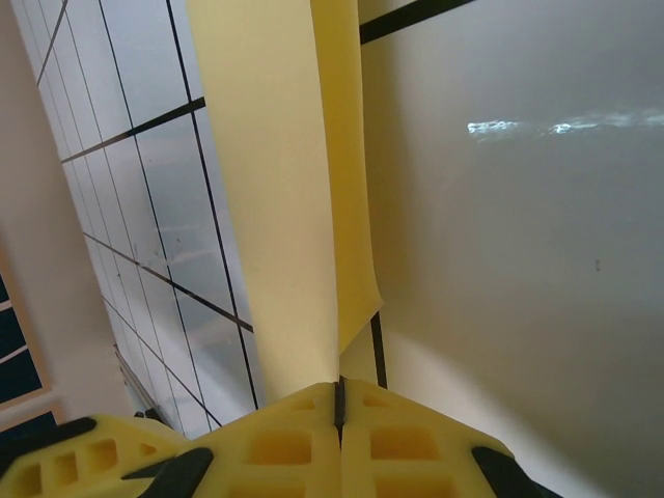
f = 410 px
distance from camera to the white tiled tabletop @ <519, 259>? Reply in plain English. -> In camera coordinates, the white tiled tabletop @ <519, 259> has a depth of 7.7 centimetres.
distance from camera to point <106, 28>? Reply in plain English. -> In camera coordinates, point <106, 28> has a depth of 23.7 centimetres.
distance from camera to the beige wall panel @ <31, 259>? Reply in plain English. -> In camera coordinates, the beige wall panel @ <31, 259> has a depth of 58.9 centimetres.
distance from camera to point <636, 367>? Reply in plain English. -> In camera coordinates, point <636, 367> has a depth of 6.6 centimetres.
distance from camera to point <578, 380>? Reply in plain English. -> In camera coordinates, point <578, 380> has a depth of 7.4 centimetres.
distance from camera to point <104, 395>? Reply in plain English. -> In camera coordinates, point <104, 395> has a depth of 68.1 centimetres.
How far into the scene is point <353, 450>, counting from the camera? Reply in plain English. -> Point <353, 450> is at a depth of 6.5 centimetres.
